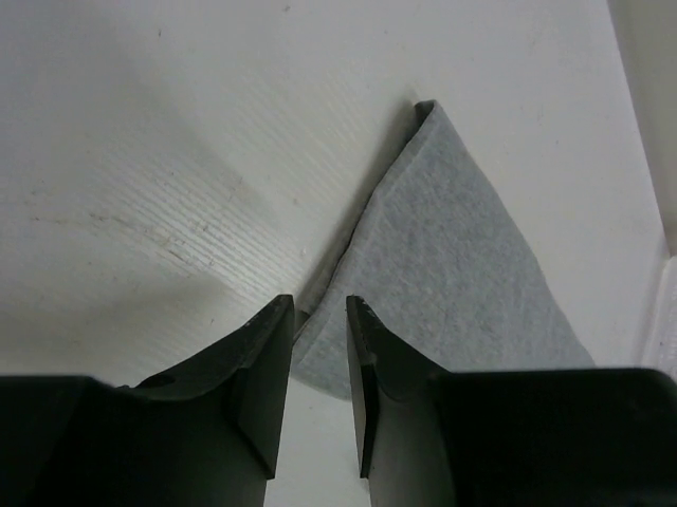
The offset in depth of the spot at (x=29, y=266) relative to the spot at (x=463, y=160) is -13.6 cm.
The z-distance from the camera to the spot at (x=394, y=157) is 24.0 cm.
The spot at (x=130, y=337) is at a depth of 15.2 cm.
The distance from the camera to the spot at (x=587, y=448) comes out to 3.0 cm.
